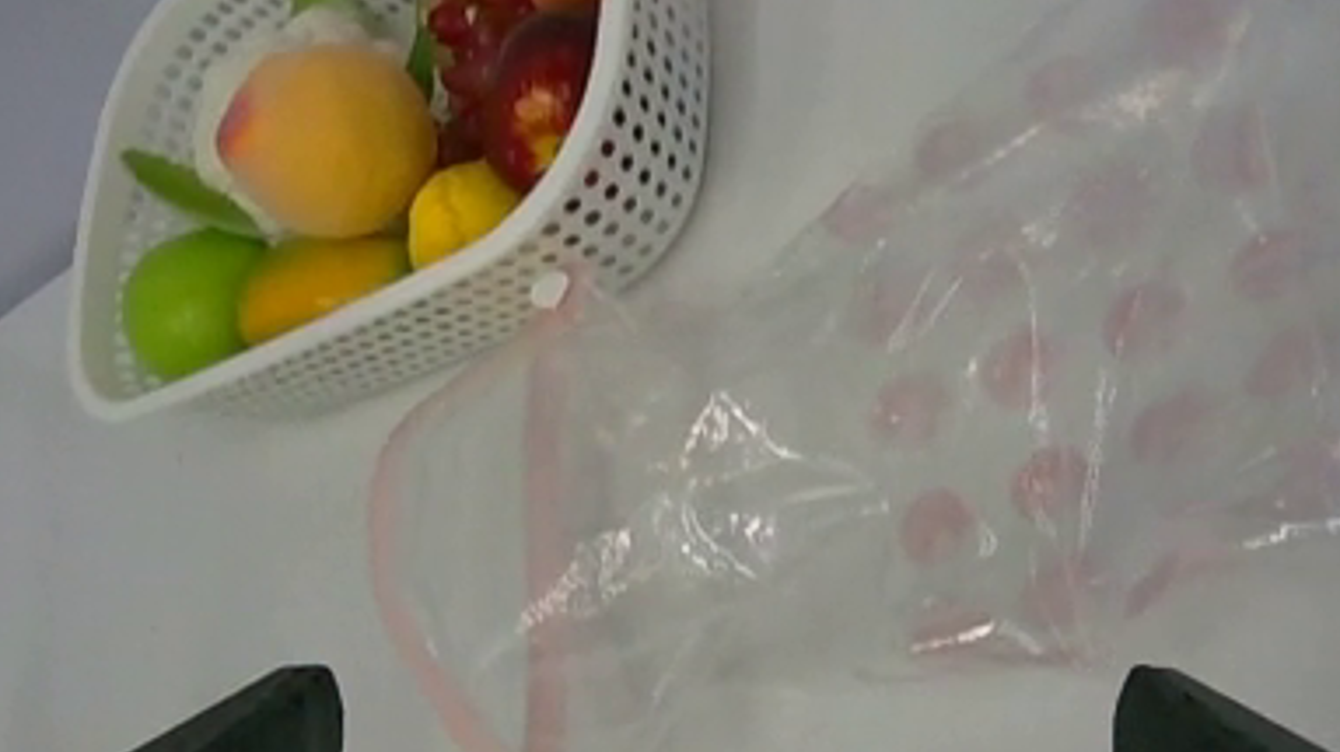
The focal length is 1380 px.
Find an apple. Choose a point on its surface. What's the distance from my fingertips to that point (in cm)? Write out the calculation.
Where the fingertips would meet: at (722, 694), depth ≈ 14.9 cm
Apple: at (540, 71), depth ≈ 50.0 cm
Ahead = object depth - fingertip depth = 50.0 - 14.9 = 35.1 cm
Right of the fingertips ≈ -7.1 cm
Down from the fingertips ≈ -18.1 cm
Total distance = √(ahead² + right² + down²) = √(35.1² + (-7.1)² + (-18.1)²) = 40.1 cm
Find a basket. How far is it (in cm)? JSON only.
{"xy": [610, 201], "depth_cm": 49.7}
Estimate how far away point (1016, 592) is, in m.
0.421
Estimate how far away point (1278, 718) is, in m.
0.366
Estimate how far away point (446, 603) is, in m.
0.577
